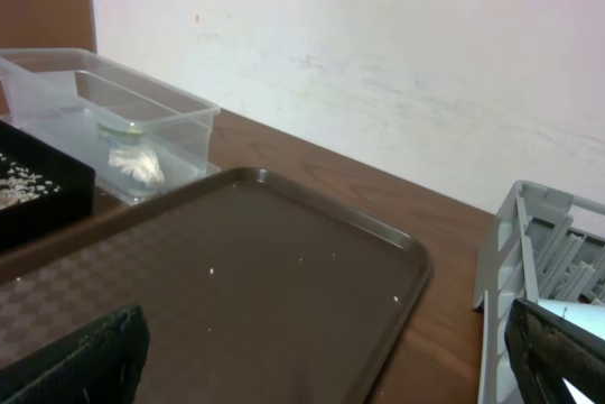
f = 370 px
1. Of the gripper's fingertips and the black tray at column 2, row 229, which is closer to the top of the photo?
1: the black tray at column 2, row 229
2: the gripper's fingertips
1: the black tray at column 2, row 229
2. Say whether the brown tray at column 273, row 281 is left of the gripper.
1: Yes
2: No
1: Yes
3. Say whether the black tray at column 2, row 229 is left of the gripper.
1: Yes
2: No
1: Yes
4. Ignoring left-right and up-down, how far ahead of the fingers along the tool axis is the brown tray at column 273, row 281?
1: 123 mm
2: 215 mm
2: 215 mm
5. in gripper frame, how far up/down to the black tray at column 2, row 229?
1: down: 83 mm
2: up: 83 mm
1: down: 83 mm
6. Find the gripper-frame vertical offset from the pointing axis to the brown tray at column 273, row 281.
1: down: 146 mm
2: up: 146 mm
1: down: 146 mm
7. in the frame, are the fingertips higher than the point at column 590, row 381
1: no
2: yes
2: yes
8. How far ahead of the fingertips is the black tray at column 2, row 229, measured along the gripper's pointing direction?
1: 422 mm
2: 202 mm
2: 202 mm
